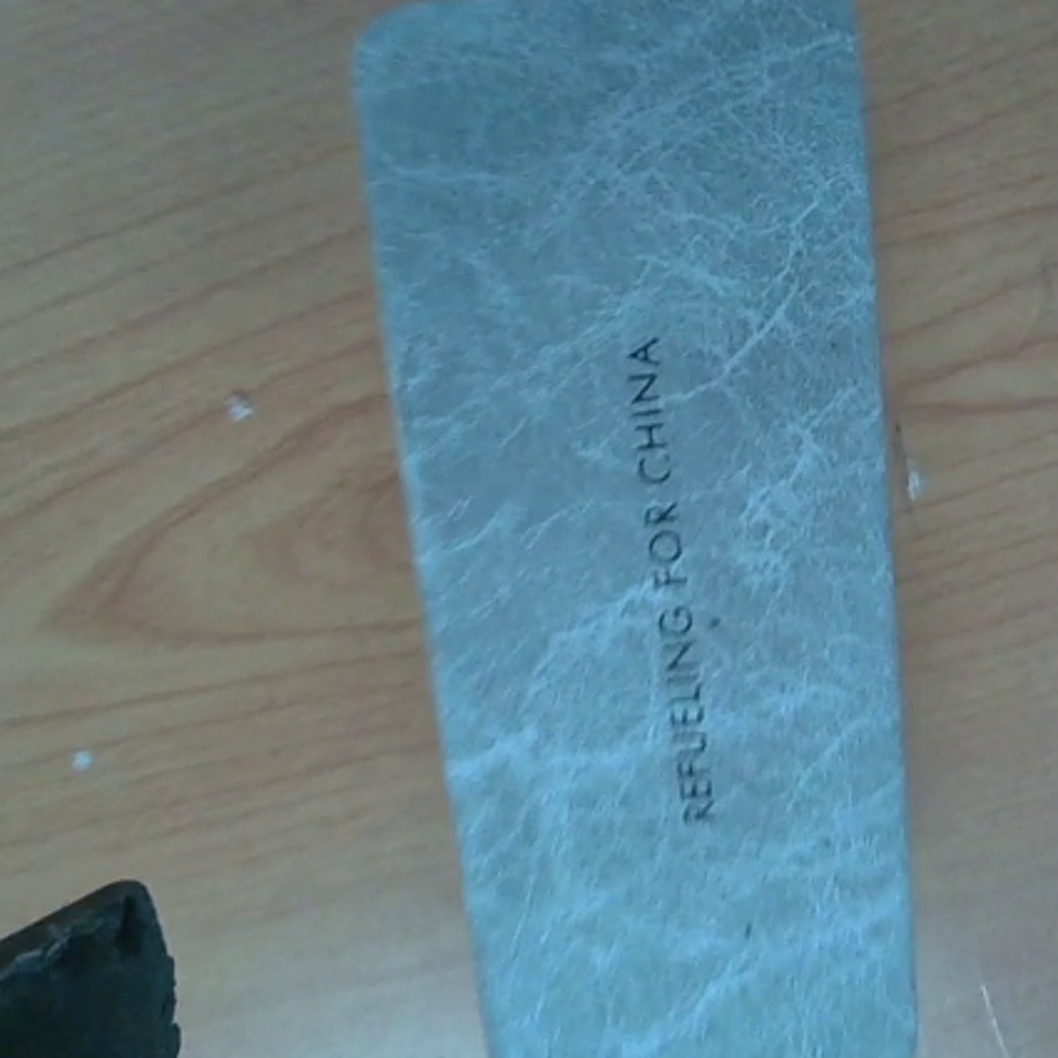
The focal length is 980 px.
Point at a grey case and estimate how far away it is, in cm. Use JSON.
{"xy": [621, 205], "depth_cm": 12.4}
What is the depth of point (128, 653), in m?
0.169
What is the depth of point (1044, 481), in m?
0.167
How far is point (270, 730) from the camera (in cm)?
17.2
